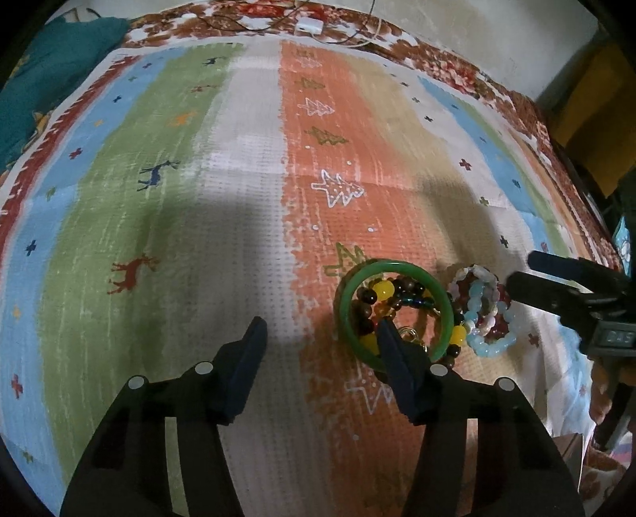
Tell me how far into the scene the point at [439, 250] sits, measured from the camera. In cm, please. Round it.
approx. 18 cm
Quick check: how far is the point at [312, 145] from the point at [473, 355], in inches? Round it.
approx. 9 in
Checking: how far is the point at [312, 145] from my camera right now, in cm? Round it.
approx. 20 cm
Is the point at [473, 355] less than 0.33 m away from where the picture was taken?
yes
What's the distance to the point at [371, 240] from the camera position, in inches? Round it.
approx. 7 in
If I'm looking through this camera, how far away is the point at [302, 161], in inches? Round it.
approx. 7 in
